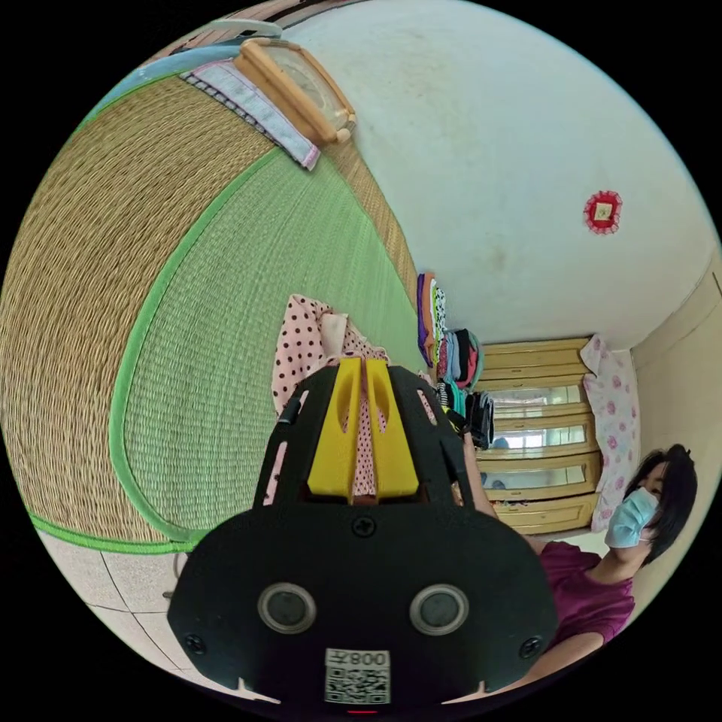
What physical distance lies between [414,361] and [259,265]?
991 millimetres

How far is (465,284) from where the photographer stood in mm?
1472

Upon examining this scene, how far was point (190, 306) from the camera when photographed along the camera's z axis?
200mm

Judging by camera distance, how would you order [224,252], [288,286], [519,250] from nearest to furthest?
[224,252]
[288,286]
[519,250]

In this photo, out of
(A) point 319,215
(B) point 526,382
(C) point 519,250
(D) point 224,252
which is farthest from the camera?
(B) point 526,382

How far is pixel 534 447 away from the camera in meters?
1.775

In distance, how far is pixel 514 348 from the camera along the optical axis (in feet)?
7.071

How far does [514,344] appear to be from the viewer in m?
2.174

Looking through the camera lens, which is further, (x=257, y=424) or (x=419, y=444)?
(x=257, y=424)

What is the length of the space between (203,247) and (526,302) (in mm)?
2154

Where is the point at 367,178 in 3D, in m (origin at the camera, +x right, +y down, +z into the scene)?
(0.017, -0.826, 0.713)

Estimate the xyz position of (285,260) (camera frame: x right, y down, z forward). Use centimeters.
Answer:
(-14.5, -19.8, 35.1)

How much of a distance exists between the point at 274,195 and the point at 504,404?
2619mm

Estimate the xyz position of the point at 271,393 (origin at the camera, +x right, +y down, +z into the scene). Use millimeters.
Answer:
(-144, 42, 313)

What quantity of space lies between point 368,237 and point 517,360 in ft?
7.566

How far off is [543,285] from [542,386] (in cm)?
122.3

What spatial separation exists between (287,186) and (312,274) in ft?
0.700

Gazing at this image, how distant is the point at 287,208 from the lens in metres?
0.346

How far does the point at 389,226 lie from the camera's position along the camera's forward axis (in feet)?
3.005

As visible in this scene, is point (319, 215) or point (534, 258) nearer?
point (319, 215)

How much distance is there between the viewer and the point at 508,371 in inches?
83.56

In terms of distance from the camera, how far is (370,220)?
71.2 centimetres

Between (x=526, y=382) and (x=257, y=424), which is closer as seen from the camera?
(x=257, y=424)
